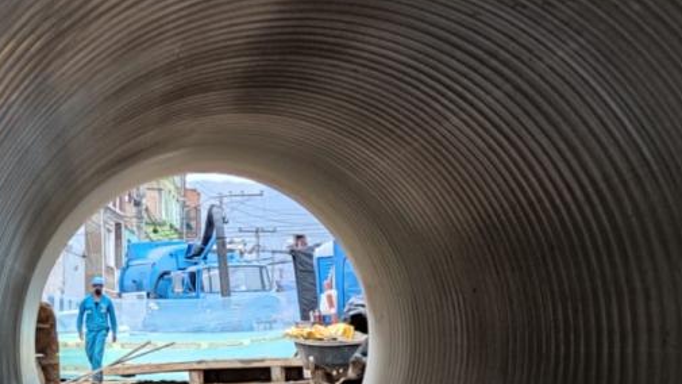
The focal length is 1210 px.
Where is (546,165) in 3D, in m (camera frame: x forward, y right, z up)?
(4.70, 0.80, 0.10)

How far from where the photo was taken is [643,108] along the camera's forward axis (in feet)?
12.7

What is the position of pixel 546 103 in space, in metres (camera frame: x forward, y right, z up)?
(4.41, 0.75, 0.33)

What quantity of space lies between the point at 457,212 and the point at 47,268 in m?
2.81

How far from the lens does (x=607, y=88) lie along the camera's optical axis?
3.99 metres

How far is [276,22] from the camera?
4531mm

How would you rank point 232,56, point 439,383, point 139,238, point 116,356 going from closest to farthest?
point 232,56
point 439,383
point 116,356
point 139,238

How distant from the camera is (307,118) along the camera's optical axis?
6257mm

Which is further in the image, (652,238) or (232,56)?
(232,56)

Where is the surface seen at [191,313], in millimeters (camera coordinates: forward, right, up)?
(25524, -3127, -2534)

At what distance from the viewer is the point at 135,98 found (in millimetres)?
4952

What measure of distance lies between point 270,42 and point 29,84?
142 centimetres

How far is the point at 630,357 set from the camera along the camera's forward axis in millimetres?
4358

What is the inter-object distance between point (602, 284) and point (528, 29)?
108 centimetres

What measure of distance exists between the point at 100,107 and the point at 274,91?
4.10ft

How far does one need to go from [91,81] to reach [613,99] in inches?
69.8

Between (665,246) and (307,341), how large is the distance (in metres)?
11.2

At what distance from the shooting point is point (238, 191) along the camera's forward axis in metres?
39.8

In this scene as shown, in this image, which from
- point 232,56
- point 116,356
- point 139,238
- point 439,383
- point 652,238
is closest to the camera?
point 652,238

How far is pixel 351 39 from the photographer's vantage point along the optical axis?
188 inches

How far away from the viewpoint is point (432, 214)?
6.15 m

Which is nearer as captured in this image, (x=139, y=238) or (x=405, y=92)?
(x=405, y=92)

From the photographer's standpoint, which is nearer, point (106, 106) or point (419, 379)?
point (106, 106)
